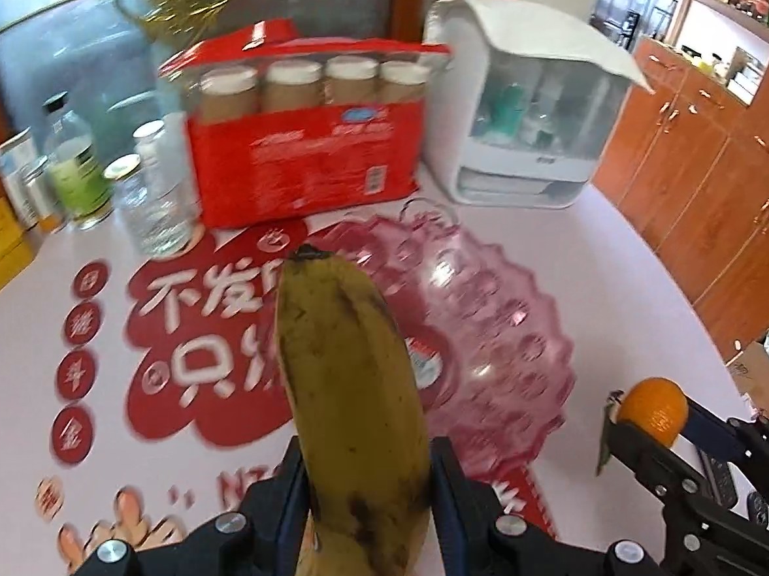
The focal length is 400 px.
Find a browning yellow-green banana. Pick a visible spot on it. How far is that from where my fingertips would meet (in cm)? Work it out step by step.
Where the fingertips would meet: at (363, 452), depth ≈ 13.1 cm
Browning yellow-green banana: at (346, 369), depth ≈ 8.8 cm
Ahead = object depth - fingertip depth = 8.8 - 13.1 = -4.3 cm
Right of the fingertips ≈ -0.4 cm
Down from the fingertips ≈ -3.0 cm
Distance = √(ahead² + right² + down²) = √((-4.3)² + (-0.4)² + (-3.0)²) = 5.3 cm
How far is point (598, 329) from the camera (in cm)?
44.5
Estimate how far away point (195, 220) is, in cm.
46.7
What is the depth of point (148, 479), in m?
0.299
